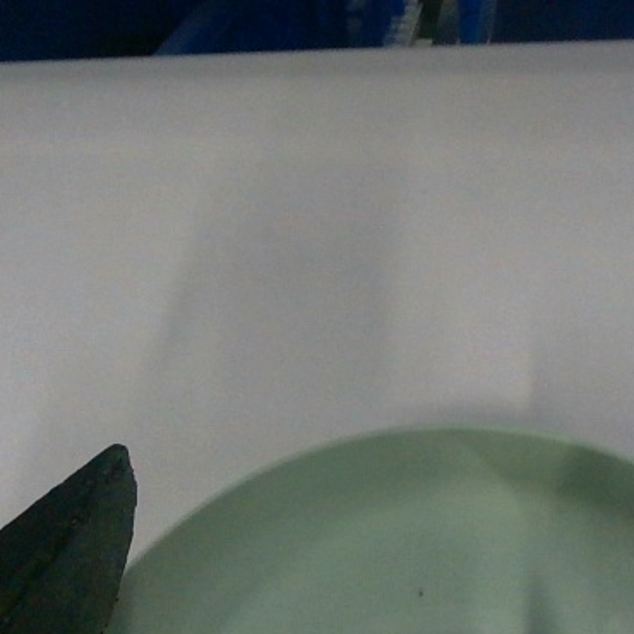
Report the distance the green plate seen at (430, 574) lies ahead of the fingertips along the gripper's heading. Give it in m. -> Around 0.033 meters forward.
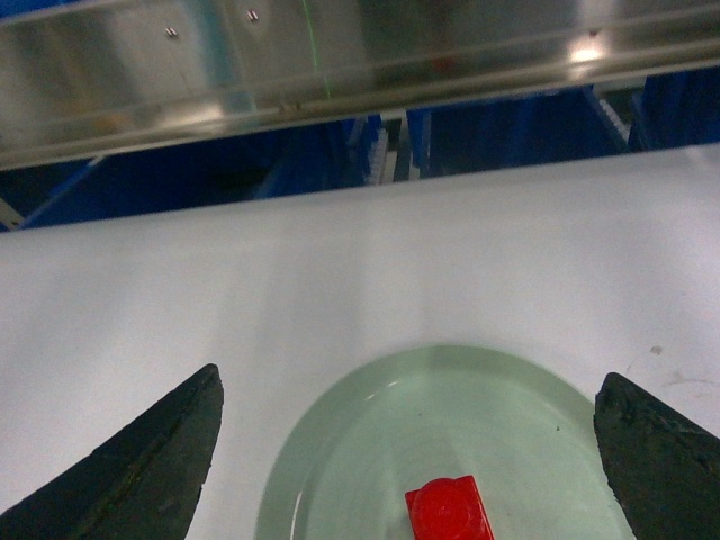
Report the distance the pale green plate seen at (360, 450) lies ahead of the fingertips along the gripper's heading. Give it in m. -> Around 0.094 meters forward.
